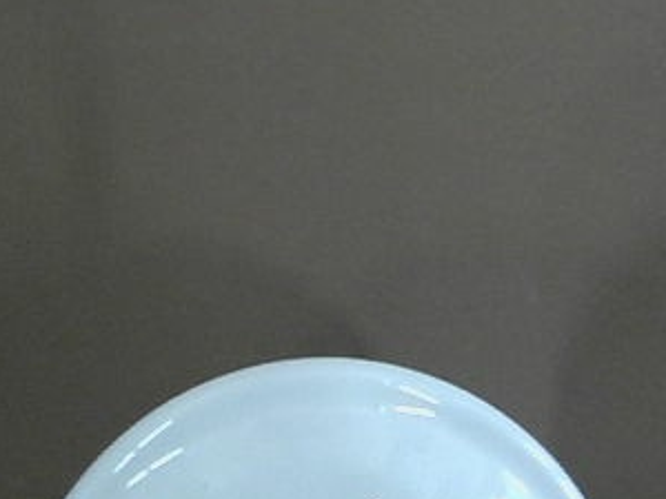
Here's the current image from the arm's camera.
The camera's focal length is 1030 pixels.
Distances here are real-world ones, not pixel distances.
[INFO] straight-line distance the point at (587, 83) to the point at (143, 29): 102 millimetres
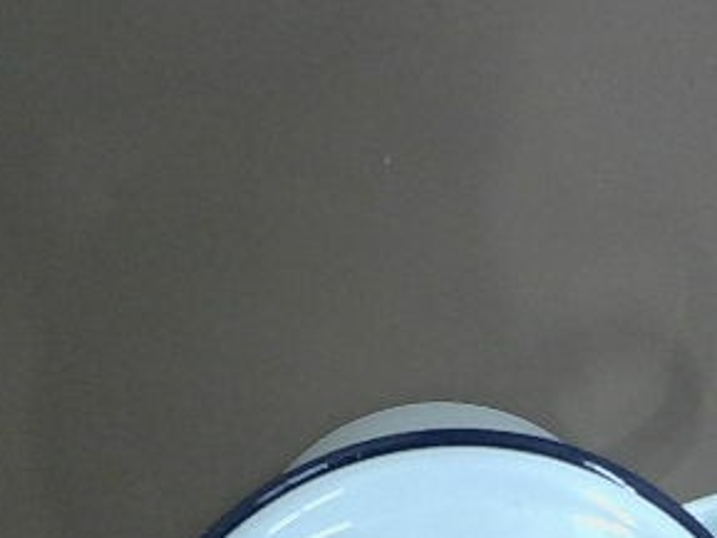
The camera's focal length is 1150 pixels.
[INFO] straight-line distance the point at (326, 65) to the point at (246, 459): 96 millimetres
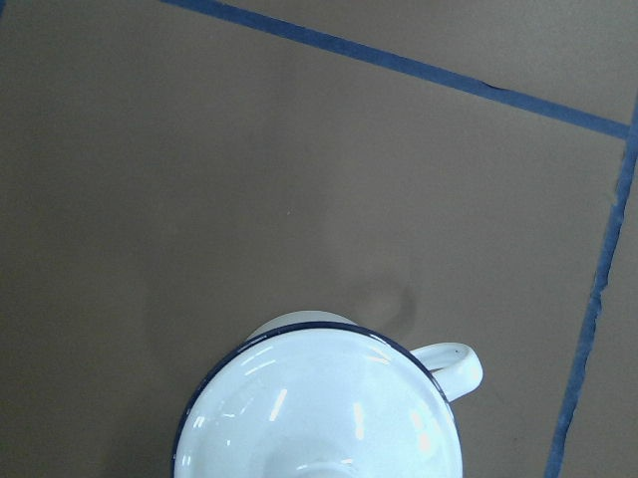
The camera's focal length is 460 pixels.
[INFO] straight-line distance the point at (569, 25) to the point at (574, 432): 253 millimetres
